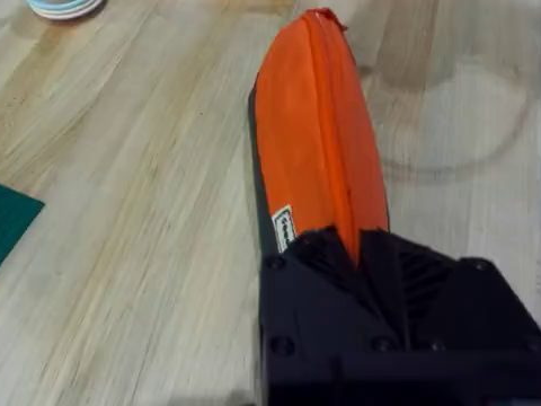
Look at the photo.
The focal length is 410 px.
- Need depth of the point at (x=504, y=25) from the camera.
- approx. 39.9 centimeters
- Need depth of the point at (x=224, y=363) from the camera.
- approx. 25.6 centimeters
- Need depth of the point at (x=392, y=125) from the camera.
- approx. 34.3 centimeters
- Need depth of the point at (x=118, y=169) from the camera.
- approx. 32.3 centimeters
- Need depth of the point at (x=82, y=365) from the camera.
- approx. 25.4 centimeters
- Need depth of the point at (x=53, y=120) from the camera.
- approx. 34.7 centimeters
